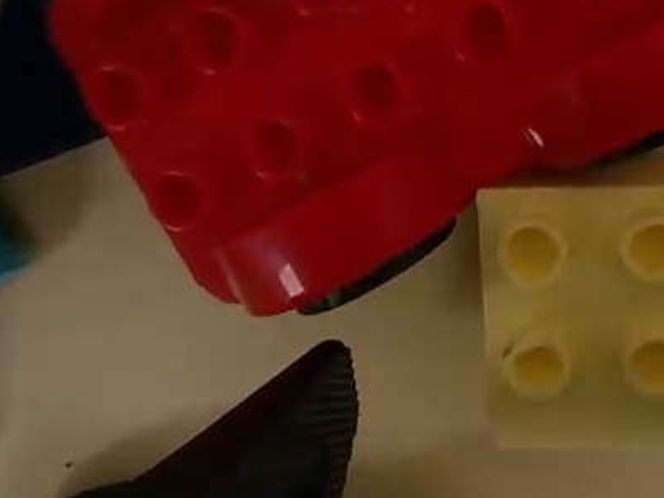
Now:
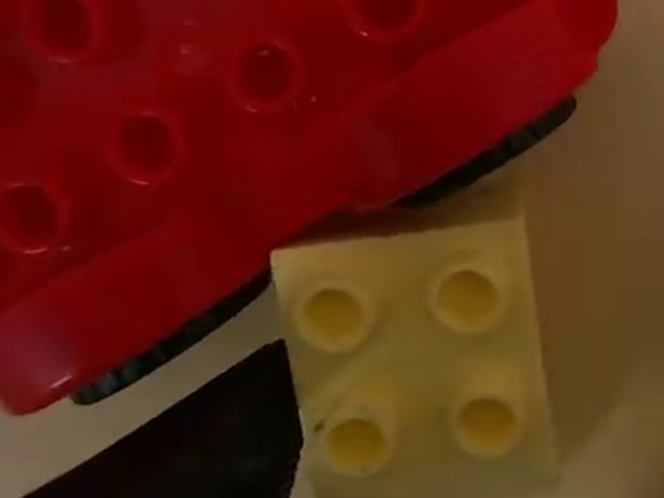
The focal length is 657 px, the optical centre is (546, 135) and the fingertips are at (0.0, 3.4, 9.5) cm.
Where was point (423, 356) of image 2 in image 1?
[603, 299]
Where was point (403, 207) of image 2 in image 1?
[584, 164]
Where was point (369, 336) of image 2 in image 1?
[560, 275]
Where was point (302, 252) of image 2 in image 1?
[507, 193]
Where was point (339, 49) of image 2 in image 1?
[553, 14]
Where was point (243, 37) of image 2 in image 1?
[469, 0]
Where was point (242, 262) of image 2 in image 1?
[444, 203]
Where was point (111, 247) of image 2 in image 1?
[338, 180]
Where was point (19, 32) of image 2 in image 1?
out of view
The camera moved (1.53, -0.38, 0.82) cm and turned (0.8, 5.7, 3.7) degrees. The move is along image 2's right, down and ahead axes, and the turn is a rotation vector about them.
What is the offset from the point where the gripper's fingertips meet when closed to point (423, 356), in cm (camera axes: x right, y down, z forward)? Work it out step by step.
Match in image 1: (603, 299)
Lens distortion: small
Corrected for the turn = (603, 299) rotated by (-0.8, -5.7, -3.7) degrees = (548, 306)
Shift in x = 548 - 423 = 125 px
Pixels from centre = 548 - 546 = 2 px
Depth = (focal length * move right - pixels from centre * move ahead) / shift = (657 * 1.53 - 2 * 0.82) / 125 = (1005.21 - 1.64) / 125 = 1003.57 / 125 = 8.0 cm
Right of the camera = (x - centre x) * depth / focal length = (423 - 546) * 8.0 / 657 = -1.5 cm
Down from the camera = (y - centre y) * depth / focal length = (356 - 135) * 8.0 / 657 = 2.7 cm
Offset = (right, down, depth) - fingertips = (-1.5, 2.7, 8.0) - (0.0, 3.4, 9.5) = (-1.5, -0.7, -1.5) cm
Would closing now pinch that exact spot? maybe
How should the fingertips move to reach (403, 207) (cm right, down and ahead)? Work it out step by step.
Match in image 1: (584, 164)
Lens distortion: small
Corrected for the turn = (584, 164) rotated by (-0.8, -5.7, -3.7) degrees = (521, 173)
Shift in x = 521 - 403 = 118 px
Pixels from centre = 521 - 546 = -25 px
Depth = (focal length * move right - pixels from centre * move ahead) / shift = (657 * 1.53 - (-25) * 0.82) / 118 = (1005.21 - (-20.5)) / 118 = 1025.71 / 118 = 8.7 cm
Right of the camera = (x - centre x) * depth / focal length = (403 - 546) * 8.7 / 657 = -1.9 cm
Down from the camera = (y - centre y) * depth / focal length = (207 - 135) * 8.7 / 657 = 1.0 cm
Offset = (right, down, depth) - fingertips = (-1.9, 1.0, 8.7) - (0.0, 3.4, 9.5) = (-1.9, -2.4, -0.8) cm
Would closing now pinch that exact spot? no
